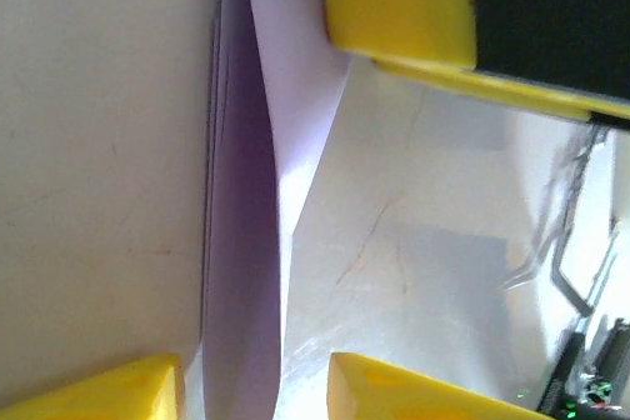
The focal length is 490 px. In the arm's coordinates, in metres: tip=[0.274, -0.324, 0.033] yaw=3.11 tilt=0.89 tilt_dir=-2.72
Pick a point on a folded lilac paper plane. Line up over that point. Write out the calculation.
Folded lilac paper plane: at (243, 310)
Going straight down, the gripper lands at: (200, 356)
Gap right in the image ~ 0.012 m
Gap up in the image ~ 0.007 m
Image right, in the arm's axes = (cos(yaw), sin(yaw)) = (cos(3.11), sin(3.11)) = (-1.000, 0.032)
Image up, in the arm's axes = (-sin(yaw), cos(yaw)) = (-0.032, -1.000)
Move = gap right * image right + gap up * image up = 0.012 * (-1.000, 0.032) + 0.007 * (-0.032, -1.000) = (-0.012, -0.007) m
Target = tip + move = (0.274, -0.324) + (-0.012, -0.007) = (0.262, -0.331) m
Distance to move = sqrt((-0.012)**2 + (-0.007)**2) = 0.014 m
Lined up before moving (within 0.02 m)? 0.014 < 0.02, so yes
